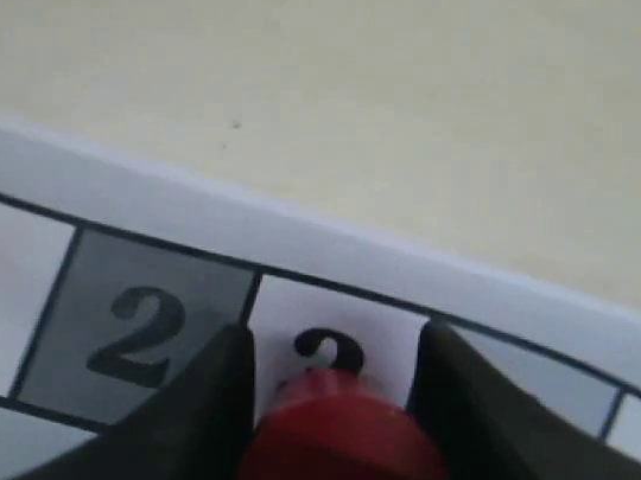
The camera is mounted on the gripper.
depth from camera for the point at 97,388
0.142 m

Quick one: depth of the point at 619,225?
0.159 m

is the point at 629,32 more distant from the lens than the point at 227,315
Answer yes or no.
yes

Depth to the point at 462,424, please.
0.089 m

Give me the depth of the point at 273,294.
0.148 m

